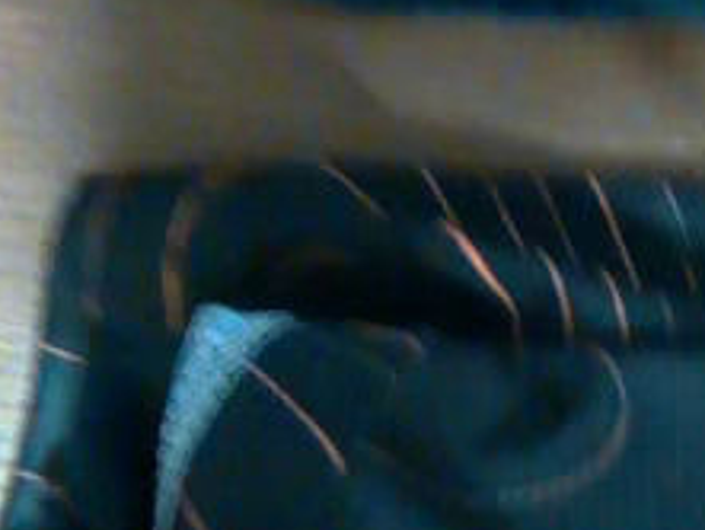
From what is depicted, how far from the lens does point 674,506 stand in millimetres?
161

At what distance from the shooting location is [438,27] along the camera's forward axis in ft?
0.560

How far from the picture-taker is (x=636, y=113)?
169mm

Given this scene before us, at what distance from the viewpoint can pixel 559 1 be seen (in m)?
0.164

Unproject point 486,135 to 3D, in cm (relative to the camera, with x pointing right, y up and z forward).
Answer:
(2.2, 2.1, 17.1)

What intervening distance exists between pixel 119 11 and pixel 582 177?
0.077 meters

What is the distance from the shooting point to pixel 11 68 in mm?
176

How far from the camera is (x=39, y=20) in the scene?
17.5cm

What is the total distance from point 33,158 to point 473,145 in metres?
0.070

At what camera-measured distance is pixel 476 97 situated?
0.171m

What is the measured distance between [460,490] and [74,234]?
74 millimetres

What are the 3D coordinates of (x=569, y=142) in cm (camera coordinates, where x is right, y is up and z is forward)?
(3.6, 2.0, 17.0)

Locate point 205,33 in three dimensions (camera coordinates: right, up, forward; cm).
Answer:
(-2.2, 3.6, 17.3)

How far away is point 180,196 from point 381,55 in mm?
39

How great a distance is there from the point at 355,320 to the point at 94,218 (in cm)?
4.5

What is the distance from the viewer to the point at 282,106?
173mm

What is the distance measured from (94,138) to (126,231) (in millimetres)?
16

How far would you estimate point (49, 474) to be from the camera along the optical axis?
0.168 m
